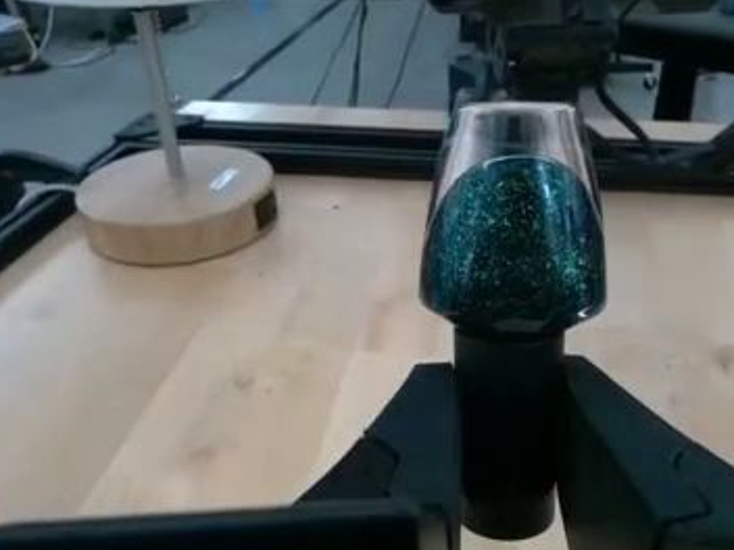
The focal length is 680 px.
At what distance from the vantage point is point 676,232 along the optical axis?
47.6 cm

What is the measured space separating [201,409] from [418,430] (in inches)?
11.61

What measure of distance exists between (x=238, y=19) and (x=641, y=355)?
4.64 m

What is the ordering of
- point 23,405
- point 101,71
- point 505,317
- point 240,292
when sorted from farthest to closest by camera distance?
point 101,71 > point 240,292 > point 23,405 > point 505,317

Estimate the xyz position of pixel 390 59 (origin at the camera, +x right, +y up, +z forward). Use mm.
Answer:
(136, 1137, 3551)

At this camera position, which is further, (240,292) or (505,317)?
(240,292)

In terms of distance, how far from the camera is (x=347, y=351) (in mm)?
385

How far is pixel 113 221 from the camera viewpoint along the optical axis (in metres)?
0.47

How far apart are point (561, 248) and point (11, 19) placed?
4.29 metres

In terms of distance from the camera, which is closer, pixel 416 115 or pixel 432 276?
pixel 432 276

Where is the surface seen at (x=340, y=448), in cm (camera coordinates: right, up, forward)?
(-1.1, -8.3, 32.5)

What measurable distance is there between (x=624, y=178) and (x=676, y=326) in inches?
7.36

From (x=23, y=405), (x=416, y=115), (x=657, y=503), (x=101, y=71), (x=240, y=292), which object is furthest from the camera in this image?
(x=101, y=71)

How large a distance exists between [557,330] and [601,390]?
0.01 meters

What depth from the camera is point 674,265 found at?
44.1 cm

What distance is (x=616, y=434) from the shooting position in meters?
0.07

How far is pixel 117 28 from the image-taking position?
3.98m

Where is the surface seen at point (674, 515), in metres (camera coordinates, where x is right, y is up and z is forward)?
(0.028, -0.022, 0.058)

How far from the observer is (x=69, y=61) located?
376.3cm

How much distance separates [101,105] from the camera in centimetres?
318.2

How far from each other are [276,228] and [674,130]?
14.83 inches

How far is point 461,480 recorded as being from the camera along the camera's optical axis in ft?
0.21

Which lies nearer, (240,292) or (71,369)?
(71,369)
